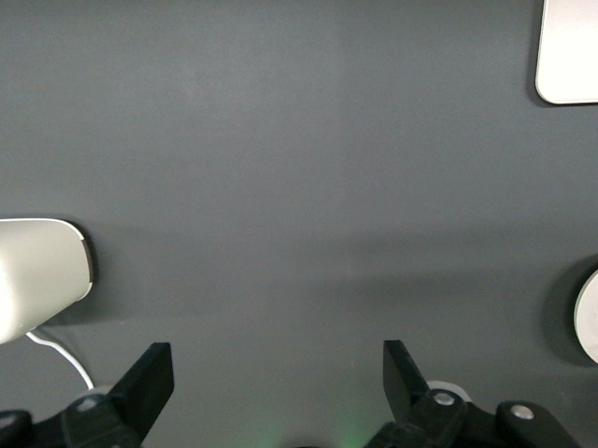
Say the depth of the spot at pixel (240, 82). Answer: roughly 20.0 inches
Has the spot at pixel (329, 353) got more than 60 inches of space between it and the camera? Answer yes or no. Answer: no
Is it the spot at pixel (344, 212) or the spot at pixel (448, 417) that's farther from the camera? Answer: the spot at pixel (344, 212)
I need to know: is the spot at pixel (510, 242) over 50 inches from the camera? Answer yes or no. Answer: no
